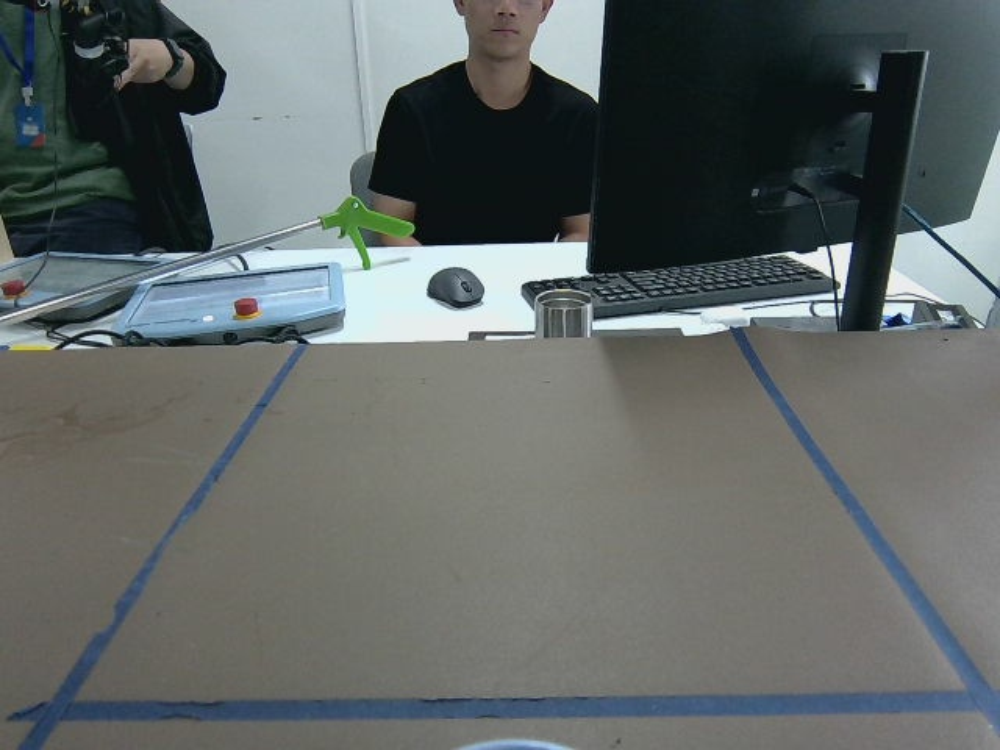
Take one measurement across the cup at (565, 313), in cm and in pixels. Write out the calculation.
Physical span ≈ 5.6 cm
Edge pixels: (535, 313), (592, 313)
Span in the image = 592 - 535 = 57 px
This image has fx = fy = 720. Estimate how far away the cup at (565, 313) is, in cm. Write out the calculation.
Distance from the camera = focal length × physical span / span in the image = 720 × 5.6 / 57 = 70.7 cm
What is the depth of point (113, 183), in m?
1.552
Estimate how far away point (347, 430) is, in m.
0.527
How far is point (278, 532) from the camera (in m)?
0.423
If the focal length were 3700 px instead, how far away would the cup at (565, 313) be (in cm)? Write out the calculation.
Distance from the camera = focal length × physical span / span in the image = 3700 × 5.6 / 57 = 363.5 cm
